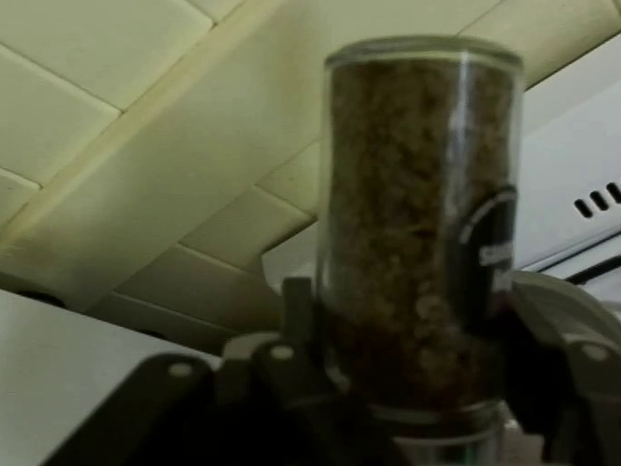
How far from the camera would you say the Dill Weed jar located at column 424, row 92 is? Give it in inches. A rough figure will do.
5 in
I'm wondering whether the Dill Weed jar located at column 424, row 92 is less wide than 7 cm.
yes
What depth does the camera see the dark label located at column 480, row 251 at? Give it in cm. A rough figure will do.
13 cm
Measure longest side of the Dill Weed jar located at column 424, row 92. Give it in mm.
78 mm
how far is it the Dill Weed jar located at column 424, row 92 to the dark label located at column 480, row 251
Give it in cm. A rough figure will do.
3 cm
